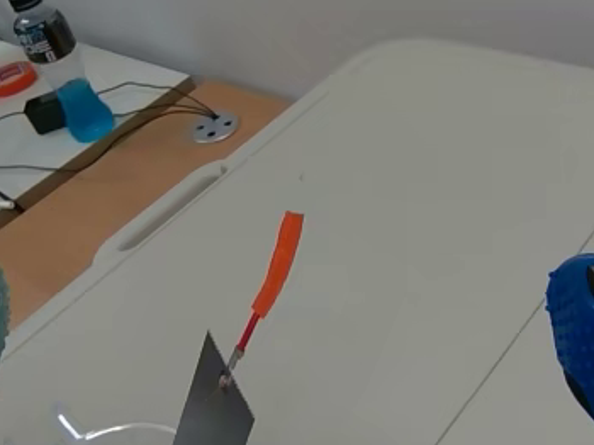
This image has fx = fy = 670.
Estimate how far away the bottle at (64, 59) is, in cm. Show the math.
Real span ≈ 5.6 cm
Edge pixels: (42, 71), (78, 53)
Apparent span = √((78 − 42)² + (71 − 53)²) = 40 px
Depth = focal length × real span ÷ apparent span = 670 × 5.6 ÷ 40 = 93.8 cm
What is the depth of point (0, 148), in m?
1.031
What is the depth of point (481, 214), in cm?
42.5
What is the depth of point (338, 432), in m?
0.335
